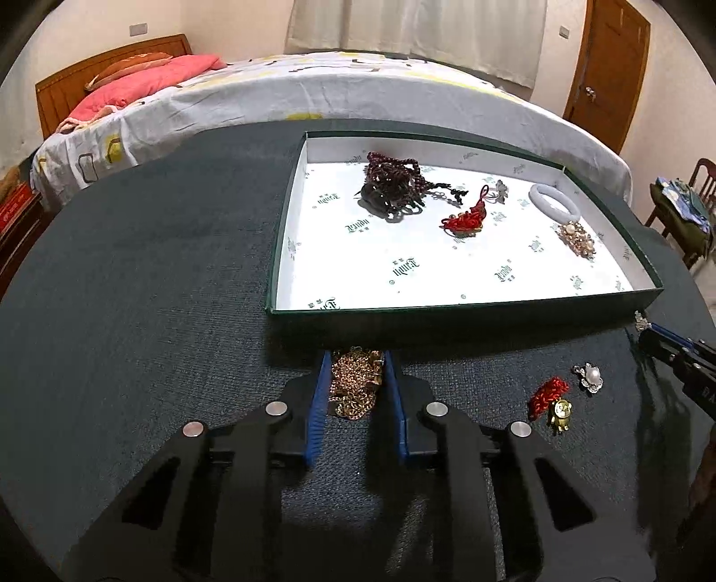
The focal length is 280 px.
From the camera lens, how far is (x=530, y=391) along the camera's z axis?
0.394 ft

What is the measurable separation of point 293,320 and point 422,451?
0.225 ft

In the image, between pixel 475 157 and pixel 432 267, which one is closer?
pixel 432 267

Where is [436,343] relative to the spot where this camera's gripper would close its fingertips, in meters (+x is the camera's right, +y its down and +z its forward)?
(0.040, -0.008, 0.003)

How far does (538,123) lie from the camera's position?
15.69 inches

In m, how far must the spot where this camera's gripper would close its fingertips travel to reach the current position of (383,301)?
0.038

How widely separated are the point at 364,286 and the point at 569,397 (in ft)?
0.464

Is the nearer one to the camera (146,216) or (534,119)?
(146,216)

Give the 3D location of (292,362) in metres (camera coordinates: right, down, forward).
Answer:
(-0.031, 0.035, 0.127)

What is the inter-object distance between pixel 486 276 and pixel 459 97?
1.422 ft

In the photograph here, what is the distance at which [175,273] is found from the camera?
0.157m

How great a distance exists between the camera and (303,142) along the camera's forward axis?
0.225m

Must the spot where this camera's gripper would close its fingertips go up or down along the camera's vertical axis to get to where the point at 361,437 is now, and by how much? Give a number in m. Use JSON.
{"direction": "down", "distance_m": 0.029}

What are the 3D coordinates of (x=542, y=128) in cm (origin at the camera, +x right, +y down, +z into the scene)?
(37.9, -33.2, 40.2)

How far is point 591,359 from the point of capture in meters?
0.131

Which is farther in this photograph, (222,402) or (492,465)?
(222,402)

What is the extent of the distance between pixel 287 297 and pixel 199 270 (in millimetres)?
73

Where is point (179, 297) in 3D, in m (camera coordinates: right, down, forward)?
(-0.111, 0.005, 0.146)

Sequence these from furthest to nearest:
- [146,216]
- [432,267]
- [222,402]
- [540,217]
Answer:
[540,217] > [146,216] > [432,267] > [222,402]

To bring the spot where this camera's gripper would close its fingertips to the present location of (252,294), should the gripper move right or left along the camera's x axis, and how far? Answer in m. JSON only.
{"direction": "left", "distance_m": 0.061}

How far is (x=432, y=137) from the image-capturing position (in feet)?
0.810

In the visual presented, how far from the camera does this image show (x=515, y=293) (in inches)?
6.37

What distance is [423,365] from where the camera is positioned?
0.130 meters

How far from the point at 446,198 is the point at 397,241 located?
8.1cm

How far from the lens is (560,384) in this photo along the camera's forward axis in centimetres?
11.1

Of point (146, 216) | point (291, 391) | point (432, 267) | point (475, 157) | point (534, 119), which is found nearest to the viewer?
point (291, 391)

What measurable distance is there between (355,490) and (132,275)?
199 millimetres
